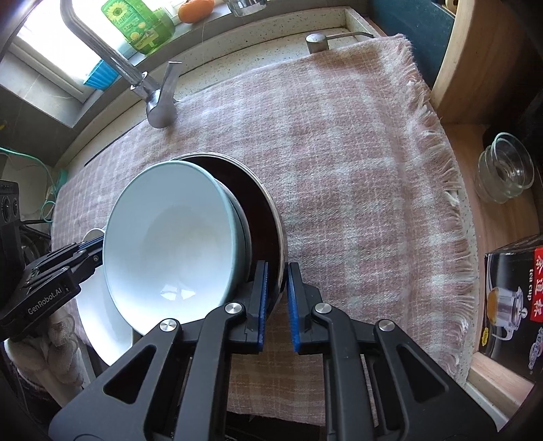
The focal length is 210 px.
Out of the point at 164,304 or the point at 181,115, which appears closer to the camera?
the point at 164,304

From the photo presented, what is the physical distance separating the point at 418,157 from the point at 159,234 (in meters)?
0.232

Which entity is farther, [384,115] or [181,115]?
[181,115]

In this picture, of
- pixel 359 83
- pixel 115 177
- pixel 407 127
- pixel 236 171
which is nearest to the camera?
pixel 236 171

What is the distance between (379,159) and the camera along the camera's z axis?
6.71 inches

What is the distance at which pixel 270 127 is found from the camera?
0.685 feet

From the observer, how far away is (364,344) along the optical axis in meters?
0.063

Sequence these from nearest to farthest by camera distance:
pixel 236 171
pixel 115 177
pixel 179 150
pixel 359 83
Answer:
pixel 236 171 → pixel 359 83 → pixel 179 150 → pixel 115 177

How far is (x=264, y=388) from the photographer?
160 millimetres

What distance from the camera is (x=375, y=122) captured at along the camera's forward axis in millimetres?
178

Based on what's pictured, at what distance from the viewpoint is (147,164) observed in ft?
0.848

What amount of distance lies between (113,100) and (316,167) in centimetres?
54.2

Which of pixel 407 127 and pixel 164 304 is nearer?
pixel 164 304

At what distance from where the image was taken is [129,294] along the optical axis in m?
0.111

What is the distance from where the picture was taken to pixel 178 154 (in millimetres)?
243

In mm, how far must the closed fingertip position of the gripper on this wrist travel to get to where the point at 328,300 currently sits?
65

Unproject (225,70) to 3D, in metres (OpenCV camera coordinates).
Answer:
(-0.086, -0.261, 0.305)

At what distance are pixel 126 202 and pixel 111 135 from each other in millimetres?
449

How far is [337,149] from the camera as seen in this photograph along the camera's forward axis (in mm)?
183

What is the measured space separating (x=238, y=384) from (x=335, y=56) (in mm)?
400

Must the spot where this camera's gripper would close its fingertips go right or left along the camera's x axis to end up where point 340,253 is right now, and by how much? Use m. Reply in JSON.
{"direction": "right", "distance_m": 0.055}

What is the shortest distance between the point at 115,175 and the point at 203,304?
1.046 ft

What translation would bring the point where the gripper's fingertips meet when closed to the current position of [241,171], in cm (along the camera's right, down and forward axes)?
(-2.1, -6.4, 0.1)

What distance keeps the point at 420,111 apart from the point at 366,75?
0.088 meters

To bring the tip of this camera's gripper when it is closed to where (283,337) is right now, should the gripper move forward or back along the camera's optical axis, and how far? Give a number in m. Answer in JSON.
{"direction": "forward", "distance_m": 0.036}

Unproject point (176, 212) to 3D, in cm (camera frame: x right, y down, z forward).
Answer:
(-6.1, -0.2, 12.3)

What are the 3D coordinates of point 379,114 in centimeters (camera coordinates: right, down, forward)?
(11.0, -10.4, 17.8)
